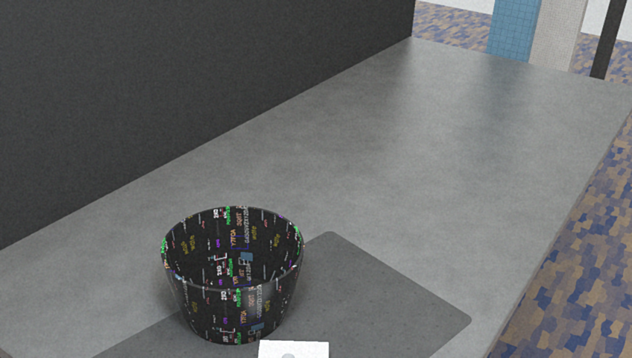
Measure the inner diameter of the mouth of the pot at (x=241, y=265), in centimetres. 21.2 cm
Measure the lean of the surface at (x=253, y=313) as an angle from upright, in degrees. 11°
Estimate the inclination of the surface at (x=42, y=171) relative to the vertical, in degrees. 0°
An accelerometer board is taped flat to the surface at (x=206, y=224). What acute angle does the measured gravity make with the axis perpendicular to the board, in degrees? 82°
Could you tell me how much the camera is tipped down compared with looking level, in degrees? 30°
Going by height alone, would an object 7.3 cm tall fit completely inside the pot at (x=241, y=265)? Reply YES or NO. YES
